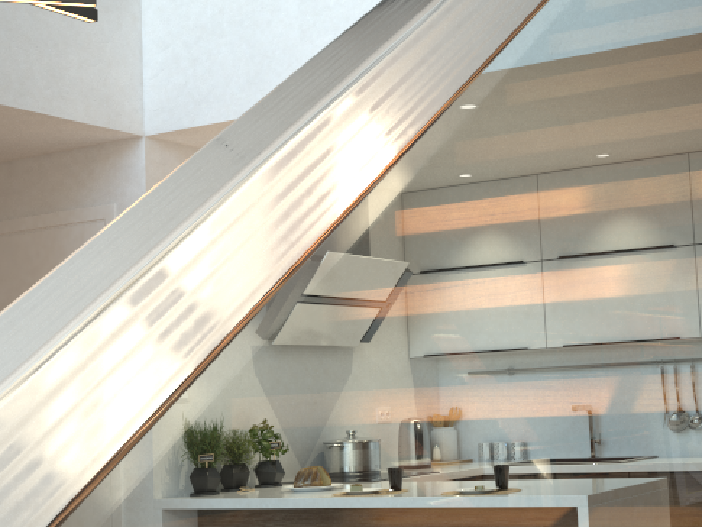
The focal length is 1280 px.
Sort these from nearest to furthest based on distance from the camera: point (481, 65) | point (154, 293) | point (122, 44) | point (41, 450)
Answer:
1. point (41, 450)
2. point (154, 293)
3. point (481, 65)
4. point (122, 44)

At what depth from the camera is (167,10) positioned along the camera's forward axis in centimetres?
564

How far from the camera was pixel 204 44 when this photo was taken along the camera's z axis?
18.1ft

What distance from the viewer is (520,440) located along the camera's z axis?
36 cm

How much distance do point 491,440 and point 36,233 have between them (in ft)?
19.1

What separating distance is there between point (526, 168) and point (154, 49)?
544 cm

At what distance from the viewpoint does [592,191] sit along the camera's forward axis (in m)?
0.42

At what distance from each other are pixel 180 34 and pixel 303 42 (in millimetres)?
658

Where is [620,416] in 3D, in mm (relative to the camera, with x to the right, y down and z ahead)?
(89, 51, 421)

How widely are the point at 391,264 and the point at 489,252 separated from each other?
5 cm

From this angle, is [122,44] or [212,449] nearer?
[212,449]

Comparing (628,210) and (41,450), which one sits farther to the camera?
(628,210)

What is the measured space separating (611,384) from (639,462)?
0.03m

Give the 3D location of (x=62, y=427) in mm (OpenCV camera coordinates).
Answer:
(-46, 26, 211)

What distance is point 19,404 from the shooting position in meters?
0.20

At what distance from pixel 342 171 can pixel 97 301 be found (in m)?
0.08

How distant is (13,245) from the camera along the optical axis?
239 inches

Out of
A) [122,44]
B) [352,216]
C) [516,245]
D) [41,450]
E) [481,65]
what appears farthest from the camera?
[122,44]

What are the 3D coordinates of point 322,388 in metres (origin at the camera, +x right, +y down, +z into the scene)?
(-0.01, 0.03, 0.28)

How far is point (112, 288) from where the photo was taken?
22cm

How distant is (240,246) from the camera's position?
253mm

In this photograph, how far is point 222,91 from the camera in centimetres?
544

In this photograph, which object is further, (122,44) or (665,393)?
(122,44)
